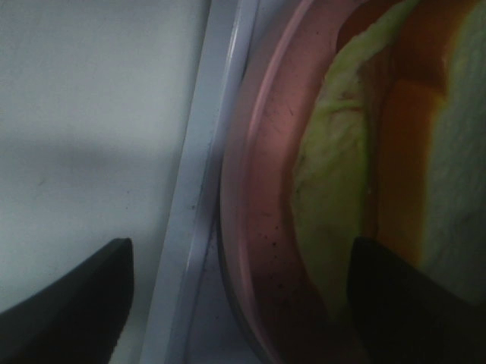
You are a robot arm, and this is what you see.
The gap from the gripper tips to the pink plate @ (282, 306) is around 1.9 inches.
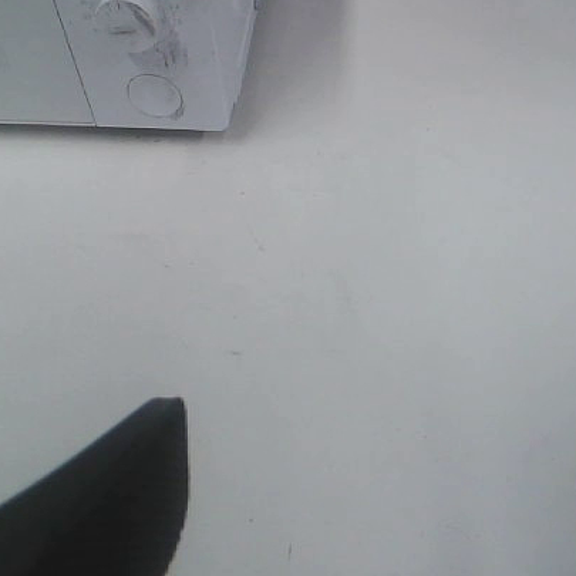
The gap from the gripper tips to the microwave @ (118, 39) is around 15.5 inches.
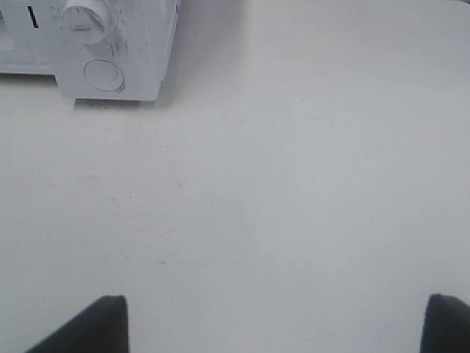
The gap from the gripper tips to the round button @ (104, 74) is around 16.8 inches.
